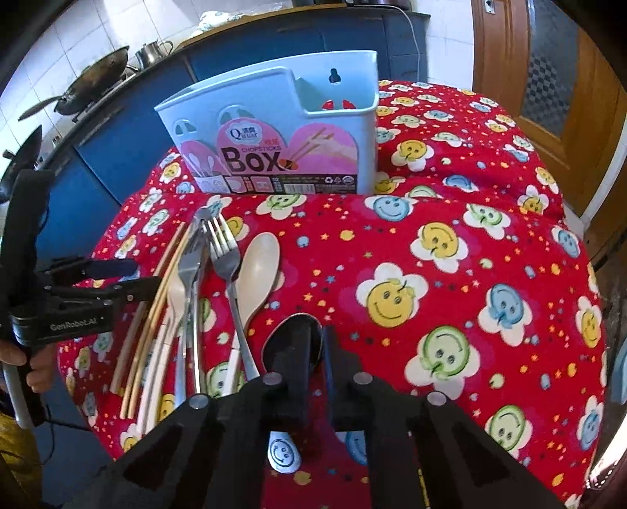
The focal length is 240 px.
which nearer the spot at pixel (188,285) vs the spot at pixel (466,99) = spot at pixel (188,285)
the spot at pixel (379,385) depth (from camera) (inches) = 2.8
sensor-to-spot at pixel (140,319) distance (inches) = 6.5
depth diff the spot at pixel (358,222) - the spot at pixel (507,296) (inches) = 2.1
